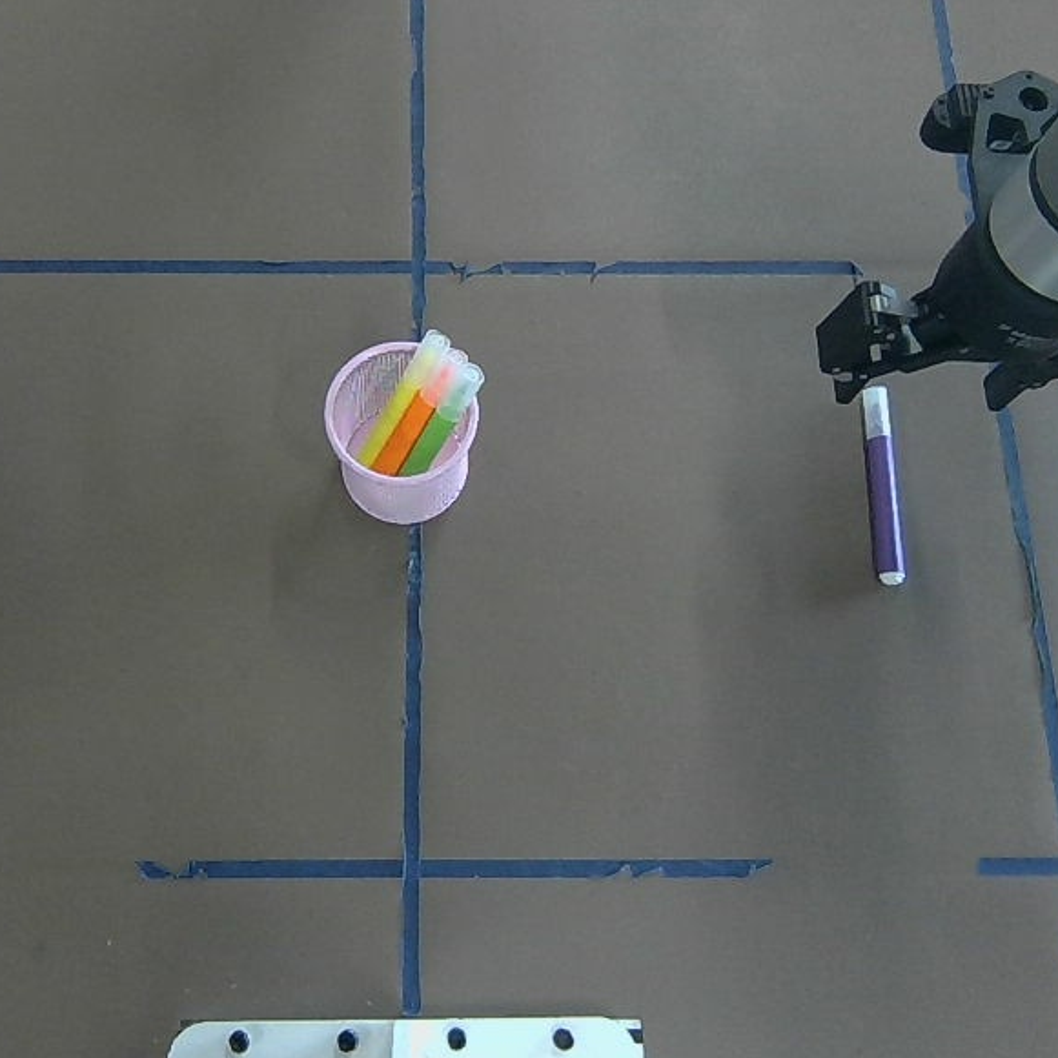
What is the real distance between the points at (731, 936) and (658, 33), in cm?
64.0
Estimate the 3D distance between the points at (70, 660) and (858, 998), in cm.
51.1
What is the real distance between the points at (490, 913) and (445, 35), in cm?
62.5
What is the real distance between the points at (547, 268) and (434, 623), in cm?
26.4
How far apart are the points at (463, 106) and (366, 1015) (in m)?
0.615
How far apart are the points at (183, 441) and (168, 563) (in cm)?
8.5
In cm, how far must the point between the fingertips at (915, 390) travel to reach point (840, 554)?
12.8
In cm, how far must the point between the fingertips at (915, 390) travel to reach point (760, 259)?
18.2
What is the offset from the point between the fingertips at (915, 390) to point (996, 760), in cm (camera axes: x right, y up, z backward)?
6.0, -22.7, -2.7
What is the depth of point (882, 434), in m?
0.848
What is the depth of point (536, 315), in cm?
88.9
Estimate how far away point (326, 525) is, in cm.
83.0
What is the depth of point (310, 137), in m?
0.934
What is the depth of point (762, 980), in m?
0.735
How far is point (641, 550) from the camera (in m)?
0.827
